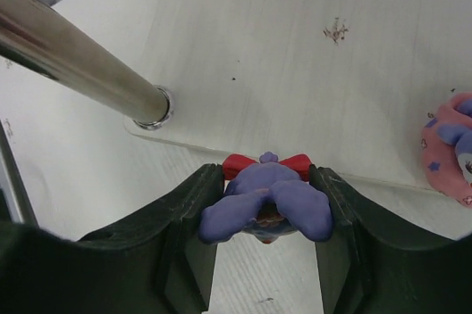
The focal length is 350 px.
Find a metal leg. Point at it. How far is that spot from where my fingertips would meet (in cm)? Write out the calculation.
Where the fingertips would meet: pixel (261, 158), depth ≈ 14.9 cm
Metal leg: pixel (26, 32), depth ≈ 12.3 cm
Ahead = object depth - fingertip depth = 12.3 - 14.9 = -2.6 cm
Right of the fingertips ≈ -8.3 cm
Down from the fingertips ≈ -4.8 cm
Distance = √(ahead² + right² + down²) = √((-2.6)² + (-8.3)² + (-4.8)²) = 9.9 cm
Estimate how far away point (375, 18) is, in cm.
22.7
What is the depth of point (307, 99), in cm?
22.0
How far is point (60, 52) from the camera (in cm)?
13.8
